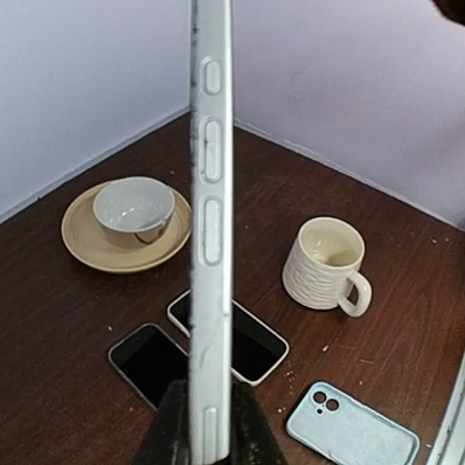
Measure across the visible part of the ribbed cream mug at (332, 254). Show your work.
Actual size ≈ 12.2 cm
Edges: (322, 309), (339, 219)
Size in pixels = √((339 − 322)² + (309 − 219)²) = 92 px
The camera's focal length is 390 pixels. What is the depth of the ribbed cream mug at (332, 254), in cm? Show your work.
Distance = focal length × actual size ÷ size in pixels = 390 × 12.2 ÷ 92 = 51.7 cm
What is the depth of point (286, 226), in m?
0.63
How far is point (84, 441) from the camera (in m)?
0.36
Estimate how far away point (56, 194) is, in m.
0.67
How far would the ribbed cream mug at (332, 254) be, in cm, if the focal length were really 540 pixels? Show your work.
Distance = focal length × actual size ÷ size in pixels = 540 × 12.2 ÷ 92 = 71.6 cm
